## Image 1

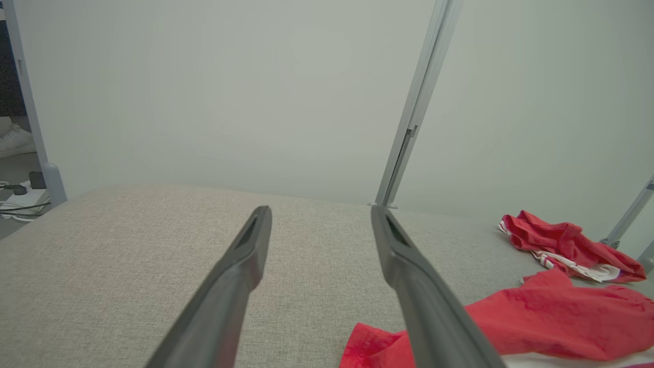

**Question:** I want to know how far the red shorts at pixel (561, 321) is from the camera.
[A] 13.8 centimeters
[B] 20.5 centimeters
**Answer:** [B]

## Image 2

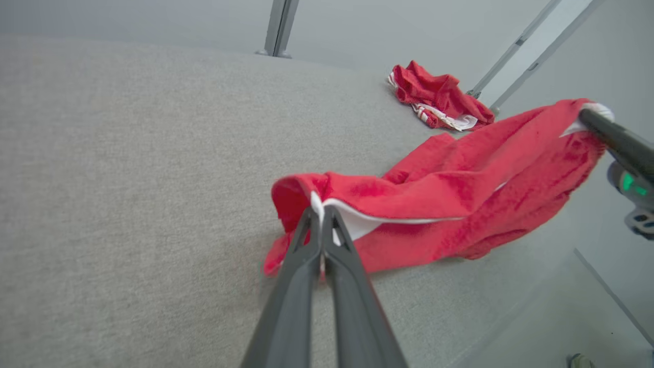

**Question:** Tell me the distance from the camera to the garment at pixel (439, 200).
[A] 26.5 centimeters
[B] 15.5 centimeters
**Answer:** [B]

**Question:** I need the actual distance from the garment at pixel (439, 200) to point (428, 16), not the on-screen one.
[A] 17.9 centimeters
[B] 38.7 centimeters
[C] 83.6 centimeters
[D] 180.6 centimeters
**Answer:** [C]

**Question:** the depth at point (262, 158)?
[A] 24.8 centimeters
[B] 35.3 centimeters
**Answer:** [A]

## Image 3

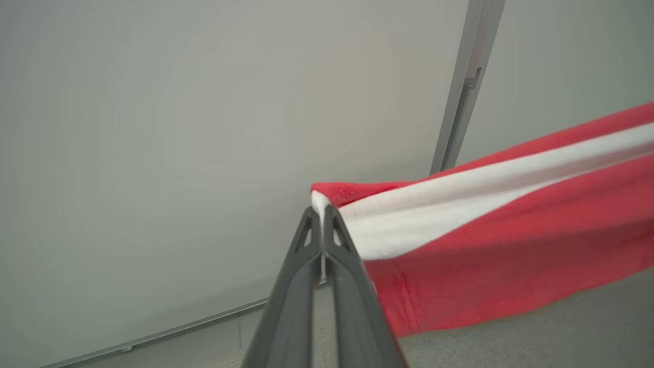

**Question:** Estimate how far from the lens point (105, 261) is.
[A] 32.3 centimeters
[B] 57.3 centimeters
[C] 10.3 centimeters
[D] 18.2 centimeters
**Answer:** [A]

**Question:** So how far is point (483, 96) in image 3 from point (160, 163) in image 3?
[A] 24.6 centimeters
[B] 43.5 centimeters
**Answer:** [B]

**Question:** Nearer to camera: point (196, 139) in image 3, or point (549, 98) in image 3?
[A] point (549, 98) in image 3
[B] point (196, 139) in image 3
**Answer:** [B]

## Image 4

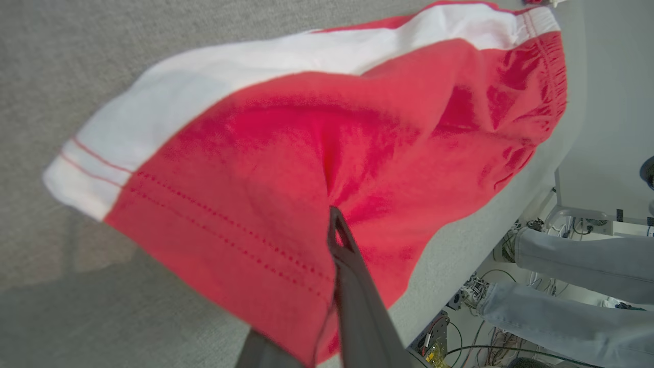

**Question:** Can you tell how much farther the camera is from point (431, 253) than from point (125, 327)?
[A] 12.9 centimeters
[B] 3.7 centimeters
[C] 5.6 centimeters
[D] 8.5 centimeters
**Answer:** [A]

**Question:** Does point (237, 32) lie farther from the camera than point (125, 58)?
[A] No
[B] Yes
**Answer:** [B]

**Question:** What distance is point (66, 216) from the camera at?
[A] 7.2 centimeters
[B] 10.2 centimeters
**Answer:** [B]

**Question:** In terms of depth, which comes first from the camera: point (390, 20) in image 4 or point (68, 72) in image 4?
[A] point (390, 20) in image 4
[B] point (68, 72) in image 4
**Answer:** [B]

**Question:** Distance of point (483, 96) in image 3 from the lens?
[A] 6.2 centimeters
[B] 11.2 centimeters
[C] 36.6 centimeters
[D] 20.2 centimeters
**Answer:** [C]

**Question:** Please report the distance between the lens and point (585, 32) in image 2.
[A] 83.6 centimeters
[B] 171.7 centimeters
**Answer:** [A]

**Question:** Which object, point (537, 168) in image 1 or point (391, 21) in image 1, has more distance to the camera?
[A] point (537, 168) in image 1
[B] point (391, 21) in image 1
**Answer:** [A]

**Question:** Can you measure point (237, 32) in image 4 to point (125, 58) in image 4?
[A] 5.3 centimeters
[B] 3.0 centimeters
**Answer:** [A]

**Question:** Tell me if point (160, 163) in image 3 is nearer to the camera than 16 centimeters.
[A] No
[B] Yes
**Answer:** [A]

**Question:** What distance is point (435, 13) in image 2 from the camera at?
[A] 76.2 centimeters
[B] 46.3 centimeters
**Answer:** [A]

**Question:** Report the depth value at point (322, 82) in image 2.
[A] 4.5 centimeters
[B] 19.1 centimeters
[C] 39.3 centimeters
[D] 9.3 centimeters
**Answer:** [C]

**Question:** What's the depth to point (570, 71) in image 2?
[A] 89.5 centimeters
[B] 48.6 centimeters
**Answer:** [A]

